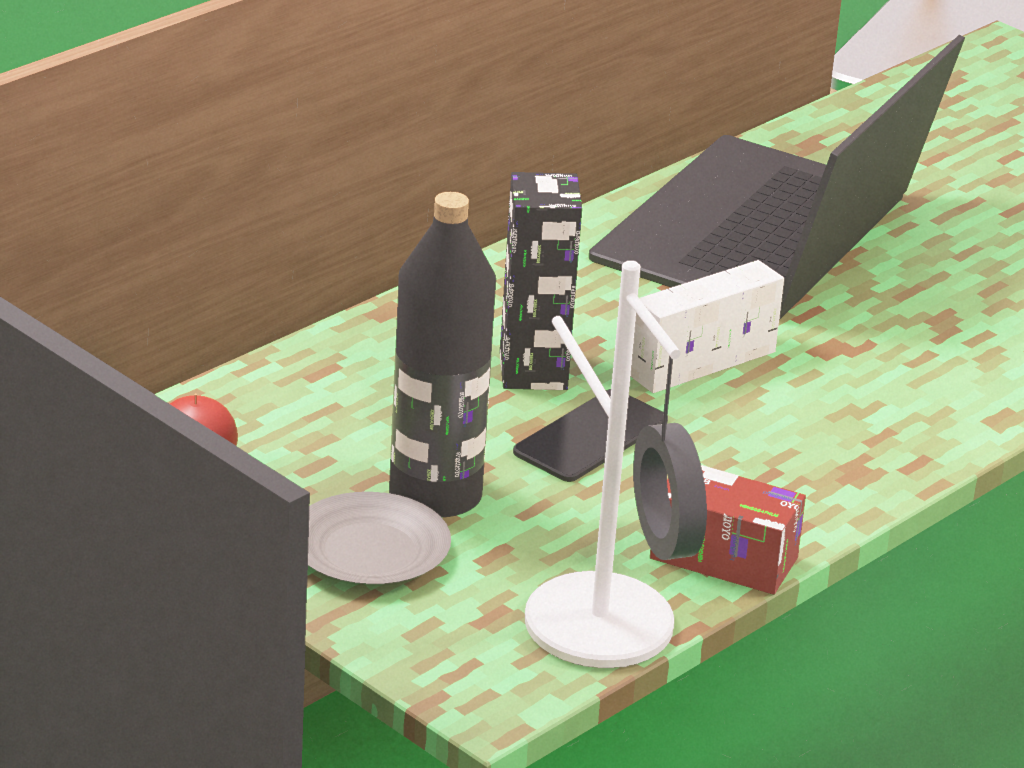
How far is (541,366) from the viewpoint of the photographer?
10.287 feet

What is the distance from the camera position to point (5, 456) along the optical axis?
255.2cm

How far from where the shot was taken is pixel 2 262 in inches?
127.29

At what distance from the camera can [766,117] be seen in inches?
162.33

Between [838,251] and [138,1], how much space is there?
2499 mm

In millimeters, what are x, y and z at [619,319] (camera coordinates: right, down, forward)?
(89, -54, 2650)

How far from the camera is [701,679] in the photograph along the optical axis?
13.195 ft

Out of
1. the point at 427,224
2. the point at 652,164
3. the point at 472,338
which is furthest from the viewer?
the point at 652,164

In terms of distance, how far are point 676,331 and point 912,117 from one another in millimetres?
425

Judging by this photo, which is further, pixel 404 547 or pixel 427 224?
pixel 427 224

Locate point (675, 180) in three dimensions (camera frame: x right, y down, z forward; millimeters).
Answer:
(180, -225, 3515)

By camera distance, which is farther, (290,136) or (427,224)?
(427,224)

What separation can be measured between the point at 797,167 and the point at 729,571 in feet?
2.625

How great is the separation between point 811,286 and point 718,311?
0.222 metres

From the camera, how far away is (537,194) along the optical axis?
3.062 meters

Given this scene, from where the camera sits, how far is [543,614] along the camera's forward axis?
2.806 m

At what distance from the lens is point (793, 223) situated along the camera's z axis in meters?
3.445

